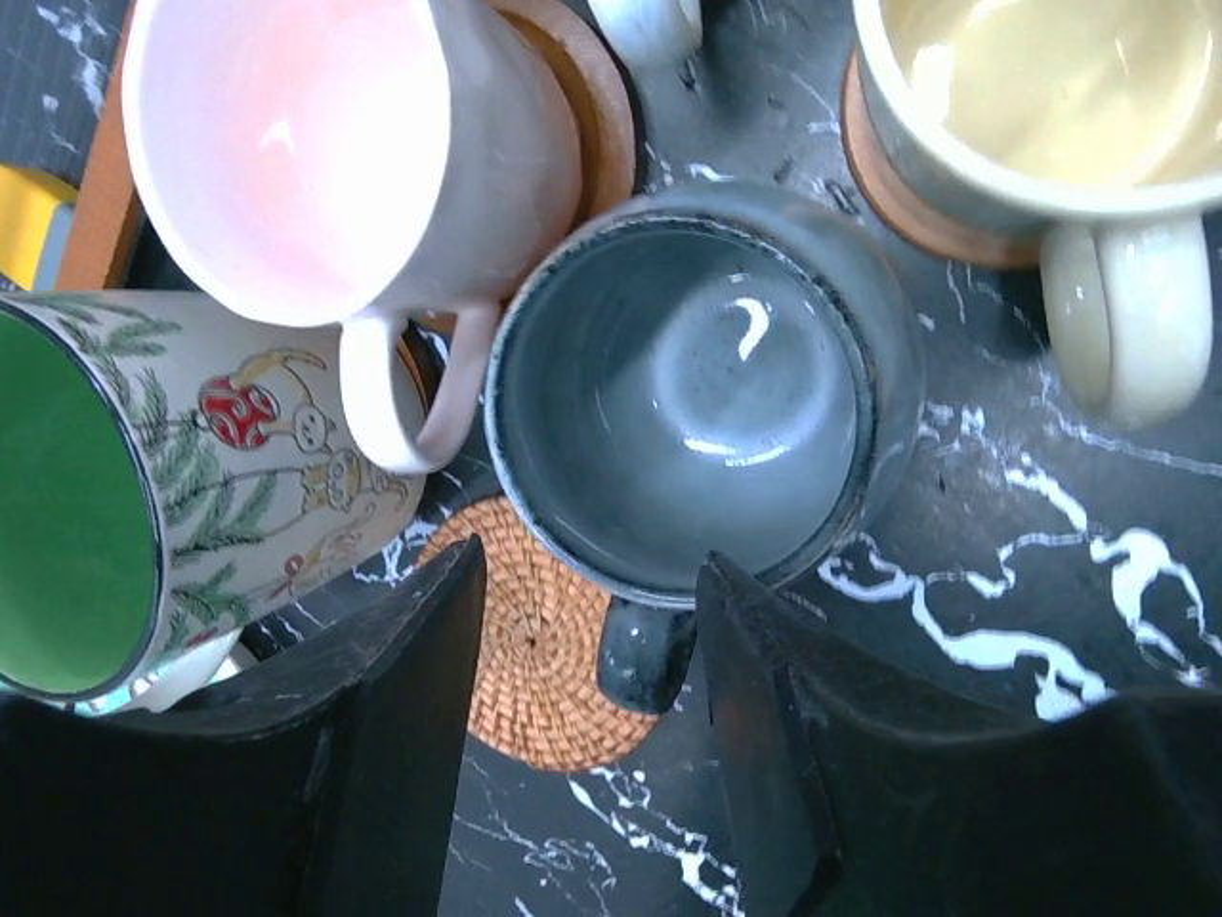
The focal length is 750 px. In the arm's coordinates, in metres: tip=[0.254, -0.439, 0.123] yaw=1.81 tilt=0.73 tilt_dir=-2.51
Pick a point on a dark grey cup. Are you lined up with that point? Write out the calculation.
Dark grey cup: pixel (707, 373)
Where the gripper would land if it went straight down: (614, 534)
Error right in the image ≈ 0.008 m
Error up in the image ≈ 0.030 m
Image right, in the arm's axes = (cos(yaw), sin(yaw)) = (cos(1.81), sin(1.81)) = (-0.237, 0.972)
Image up, in the arm's axes = (-sin(yaw), cos(yaw)) = (-0.972, -0.237)
Move = error right · image right + error up · image up = 0.008 · (-0.237, 0.972) + 0.030 · (-0.972, -0.237) = (-0.031, 0.001) m
Goal = tip + move = (0.254, -0.439) + (-0.031, 0.001) = (0.223, -0.438) m
Length of the move = √((-0.031)² + 0.001²) = 0.031 m
Lined up (within 0.02 m)? 0.031 ≥ 0.02, so no
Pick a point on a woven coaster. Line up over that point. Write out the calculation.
Woven coaster: pixel (541, 711)
Where the gripper would land if it went straight down: (614, 534)
Error right in the image ≈ -0.055 m
Error up in the image ≈ -0.099 m
Image right, in the arm's axes = (cos(yaw), sin(yaw)) = (cos(1.81), sin(1.81)) = (-0.237, 0.972)
Image up, in the arm's axes = (-sin(yaw), cos(yaw)) = (-0.972, -0.237)
Move = error right · image right + error up · image up = -0.055 · (-0.237, 0.972) + (-0.099) · (-0.972, -0.237) = (0.109, -0.030) m
Goal = tip + move = (0.254, -0.439) + (0.109, -0.030) = (0.363, -0.469) m
Length of the move = √(0.109² + (-0.030)²) = 0.113 m
Lined up before moving (within 0.02 m)? 0.113 ≥ 0.02, so no
